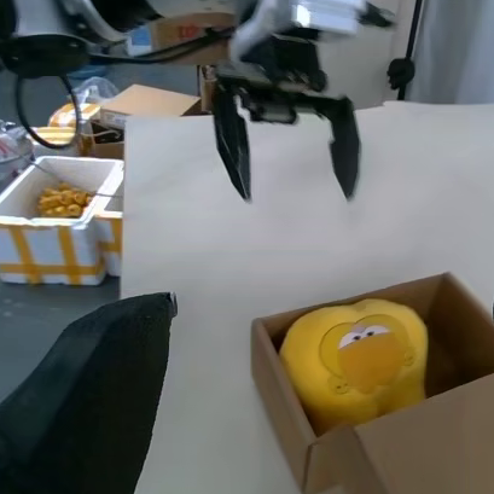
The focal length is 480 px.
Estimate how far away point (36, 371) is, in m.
0.06
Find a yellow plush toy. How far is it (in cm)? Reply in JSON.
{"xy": [355, 359], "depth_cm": 26.8}
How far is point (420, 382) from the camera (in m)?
0.29
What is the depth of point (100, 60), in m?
0.34
